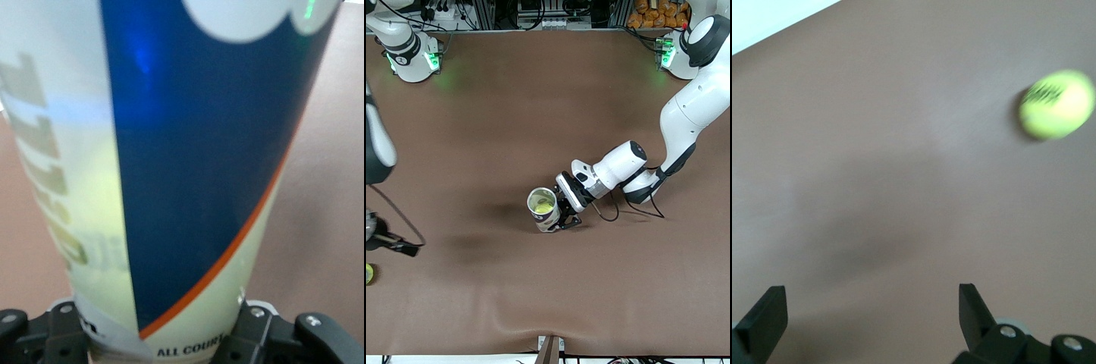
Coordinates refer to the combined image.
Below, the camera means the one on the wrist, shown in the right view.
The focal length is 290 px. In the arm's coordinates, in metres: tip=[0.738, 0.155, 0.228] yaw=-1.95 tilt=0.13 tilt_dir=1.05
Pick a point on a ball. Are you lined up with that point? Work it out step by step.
Ball: at (1056, 104)
Going straight down, the gripper lands at: (904, 211)
Offset right in the picture ≈ 0.161 m
Offset up in the picture ≈ 0.125 m
Picture right, in the arm's axes = (cos(yaw), sin(yaw)) = (cos(-1.95), sin(-1.95)) = (-0.370, -0.929)
Picture up, in the arm's axes = (-sin(yaw), cos(yaw)) = (0.929, -0.370)
Move = offset right × picture right + offset up × picture up = 0.161 × (-0.370, -0.929) + 0.125 × (0.929, -0.370) = (0.057, -0.196) m
Target = tip + move = (0.738, 0.155) + (0.057, -0.196) = (0.795, -0.041) m
Distance to move = √(0.057² + (-0.196)²) = 0.204 m
Lined up (within 0.02 m)? 0.204 ≥ 0.02, so no
